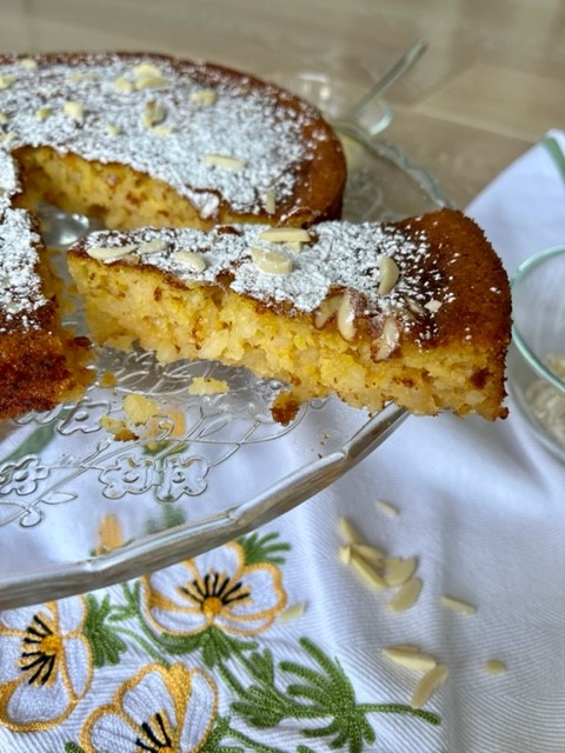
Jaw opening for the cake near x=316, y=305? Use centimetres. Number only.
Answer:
4.9
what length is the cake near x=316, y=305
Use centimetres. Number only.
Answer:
11.8
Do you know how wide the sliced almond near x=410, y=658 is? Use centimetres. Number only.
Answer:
0.6
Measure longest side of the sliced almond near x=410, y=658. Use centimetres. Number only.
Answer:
1.4
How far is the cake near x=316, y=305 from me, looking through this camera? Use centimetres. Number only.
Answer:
31.8
